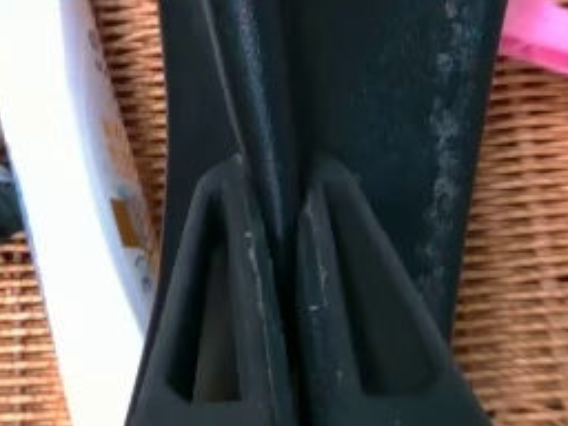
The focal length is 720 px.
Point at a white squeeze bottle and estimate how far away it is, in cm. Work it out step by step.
Pixel: (63, 134)
Opposite edges: (21, 202), (135, 175)
Apparent size = √((135 - 21)² + (202 - 175)²) = 117 px
True size ≈ 3.3 cm
Distance = focal length · true size / apparent size = 720 · 3.3 / 117 = 20.3 cm
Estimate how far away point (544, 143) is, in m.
0.239
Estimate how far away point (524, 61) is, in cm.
22.5
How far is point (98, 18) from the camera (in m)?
0.248
